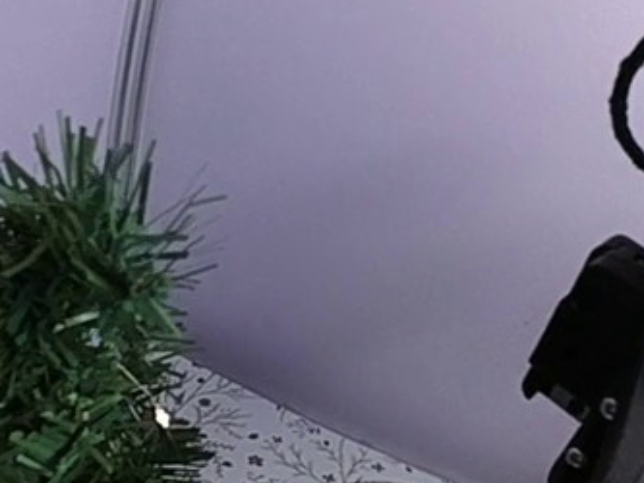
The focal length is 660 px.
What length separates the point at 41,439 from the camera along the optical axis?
133 millimetres

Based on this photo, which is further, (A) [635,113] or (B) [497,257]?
(B) [497,257]

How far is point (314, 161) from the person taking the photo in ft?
2.390

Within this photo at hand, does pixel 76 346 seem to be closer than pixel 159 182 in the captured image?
Yes

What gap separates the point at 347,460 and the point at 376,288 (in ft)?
0.641

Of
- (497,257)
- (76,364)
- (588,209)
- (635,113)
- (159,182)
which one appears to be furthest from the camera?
(159,182)

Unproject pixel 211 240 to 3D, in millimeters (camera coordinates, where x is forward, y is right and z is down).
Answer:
(818, -138, -1)

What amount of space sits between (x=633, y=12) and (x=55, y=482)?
0.602 m

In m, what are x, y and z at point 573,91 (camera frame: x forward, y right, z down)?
(0.589, 0.240, -0.144)

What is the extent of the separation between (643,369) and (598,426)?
3.8 cm

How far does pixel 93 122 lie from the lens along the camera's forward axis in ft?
2.553

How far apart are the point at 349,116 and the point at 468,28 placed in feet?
0.528

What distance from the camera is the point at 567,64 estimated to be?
0.584 meters

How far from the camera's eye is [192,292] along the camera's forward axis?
0.852 metres

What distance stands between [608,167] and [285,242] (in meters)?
0.373

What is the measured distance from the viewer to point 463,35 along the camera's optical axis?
2.034 feet

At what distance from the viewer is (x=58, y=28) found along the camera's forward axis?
0.659m

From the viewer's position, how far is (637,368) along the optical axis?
141 millimetres

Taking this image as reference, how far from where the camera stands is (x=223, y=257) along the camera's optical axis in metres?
0.816

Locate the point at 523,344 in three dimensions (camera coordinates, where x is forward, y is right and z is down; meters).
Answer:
(0.680, 0.215, 0.112)

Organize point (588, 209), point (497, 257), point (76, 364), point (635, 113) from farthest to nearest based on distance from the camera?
1. point (497, 257)
2. point (588, 209)
3. point (635, 113)
4. point (76, 364)

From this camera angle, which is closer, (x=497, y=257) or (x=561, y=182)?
(x=561, y=182)

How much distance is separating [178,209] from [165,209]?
25 millimetres
